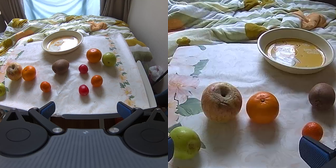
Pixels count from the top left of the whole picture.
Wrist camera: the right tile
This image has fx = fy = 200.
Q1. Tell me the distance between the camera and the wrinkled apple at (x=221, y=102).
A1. 12.2 inches

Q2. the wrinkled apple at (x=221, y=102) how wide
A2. 2.7 inches

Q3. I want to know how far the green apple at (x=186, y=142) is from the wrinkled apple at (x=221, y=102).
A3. 3.3 inches

